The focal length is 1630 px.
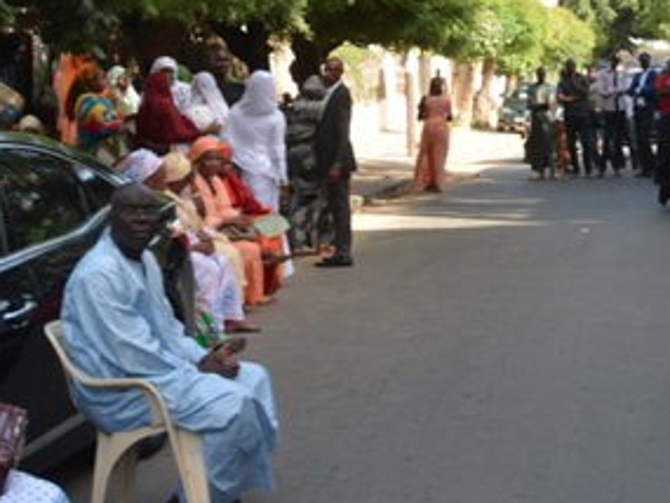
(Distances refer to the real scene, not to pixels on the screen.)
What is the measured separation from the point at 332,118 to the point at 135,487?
25.4ft

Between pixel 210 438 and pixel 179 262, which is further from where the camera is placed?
pixel 179 262

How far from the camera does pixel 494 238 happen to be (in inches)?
679

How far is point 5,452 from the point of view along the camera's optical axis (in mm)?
4994

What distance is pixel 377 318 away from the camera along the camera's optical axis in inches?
462

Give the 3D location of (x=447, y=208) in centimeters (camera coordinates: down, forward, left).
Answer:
(-60, 2225, -155)

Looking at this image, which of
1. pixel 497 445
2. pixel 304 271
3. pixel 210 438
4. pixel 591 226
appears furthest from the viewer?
pixel 591 226

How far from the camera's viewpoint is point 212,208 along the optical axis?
40.4 feet

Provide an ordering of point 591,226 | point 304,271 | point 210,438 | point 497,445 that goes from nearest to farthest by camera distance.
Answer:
1. point 210,438
2. point 497,445
3. point 304,271
4. point 591,226

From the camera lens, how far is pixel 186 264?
8.84m

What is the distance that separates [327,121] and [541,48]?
144ft

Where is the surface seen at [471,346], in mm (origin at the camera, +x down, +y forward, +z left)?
(601, 10282, -865)

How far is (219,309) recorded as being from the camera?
1032cm

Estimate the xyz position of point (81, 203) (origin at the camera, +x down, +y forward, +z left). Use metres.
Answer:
(-0.22, 7.64, 1.16)

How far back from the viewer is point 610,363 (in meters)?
9.52

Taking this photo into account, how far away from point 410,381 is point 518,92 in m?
44.4

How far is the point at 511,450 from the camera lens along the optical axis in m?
7.43

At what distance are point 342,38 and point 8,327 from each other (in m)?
18.6

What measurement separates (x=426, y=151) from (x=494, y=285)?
12424mm

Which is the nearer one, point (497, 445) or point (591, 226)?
point (497, 445)

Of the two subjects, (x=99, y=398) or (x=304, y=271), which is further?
(x=304, y=271)

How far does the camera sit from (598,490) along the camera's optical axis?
6.66 m

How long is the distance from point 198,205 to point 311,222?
141 inches
